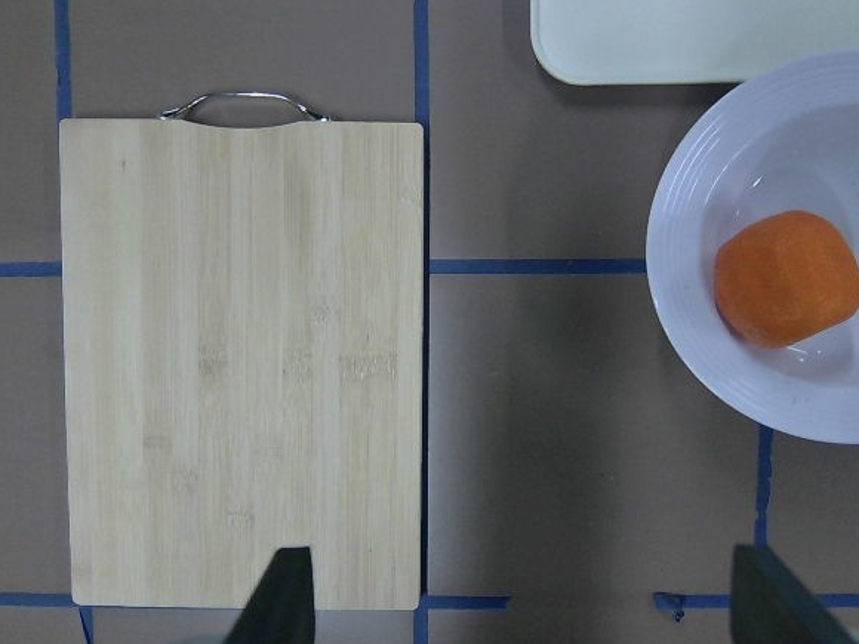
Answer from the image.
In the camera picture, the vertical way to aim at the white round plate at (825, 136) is up.
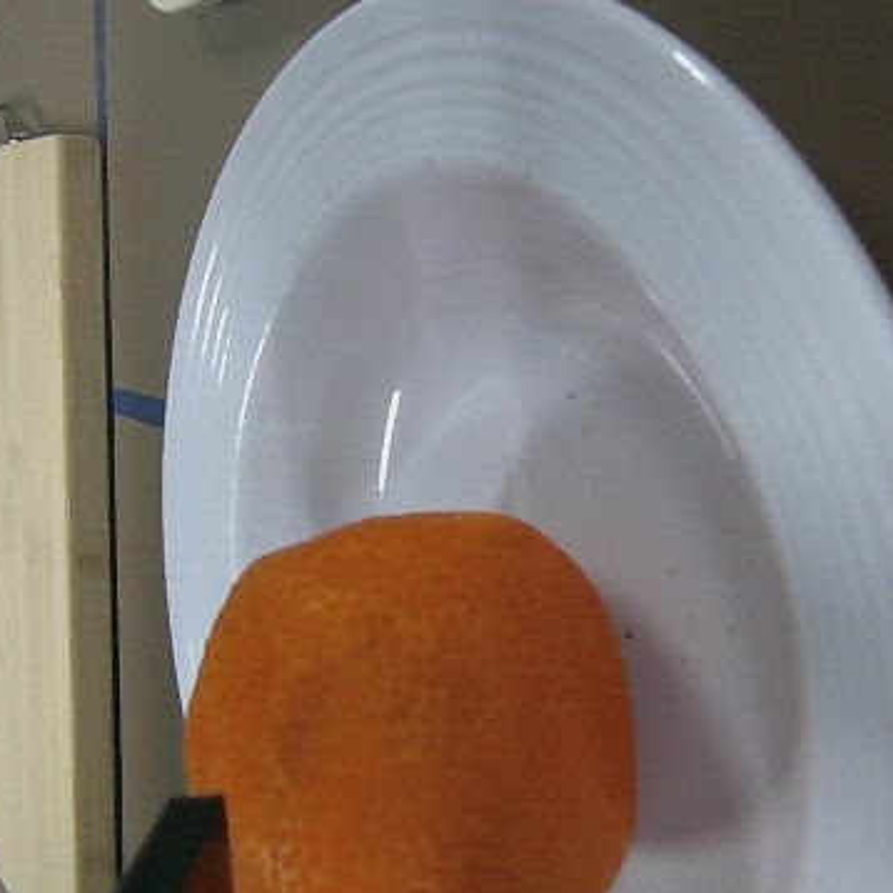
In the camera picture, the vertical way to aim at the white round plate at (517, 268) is up.
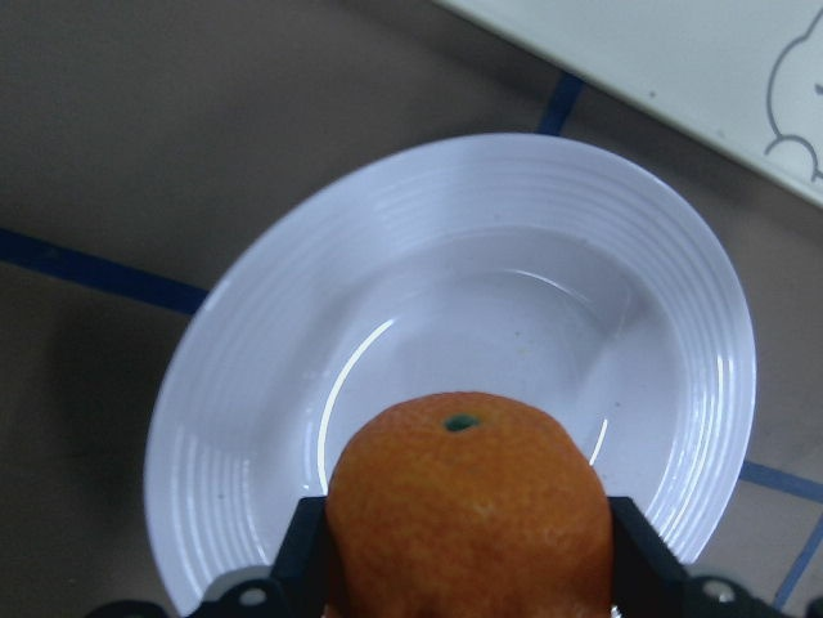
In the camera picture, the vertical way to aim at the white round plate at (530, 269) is up.
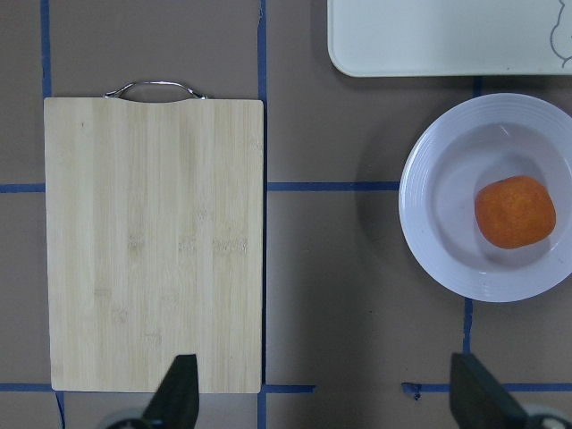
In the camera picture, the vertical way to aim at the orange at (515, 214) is up.
